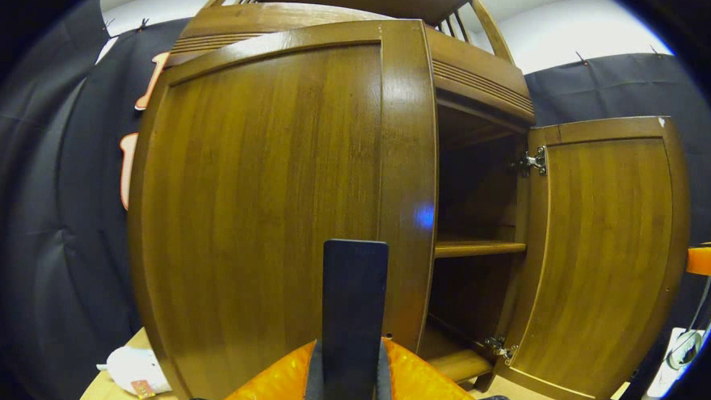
> which is nearer, the spot at pixel (428, 355) or the spot at pixel (330, 362)
The spot at pixel (330, 362)
> Need depth of the spot at pixel (497, 57) from the camera.
341 millimetres
> Estimate depth: the spot at pixel (292, 187).
171 millimetres
> Which is at less depth: the spot at pixel (373, 309) or the spot at pixel (488, 56)?
The spot at pixel (373, 309)
> distance from camera to the spot at pixel (473, 49)?
328 millimetres
> Work out how far the spot at pixel (488, 56) is from the spot at pixel (473, 49).
33 millimetres
> What distance separates the spot at pixel (292, 187) from the spot at pixel (428, 355)?
500 millimetres
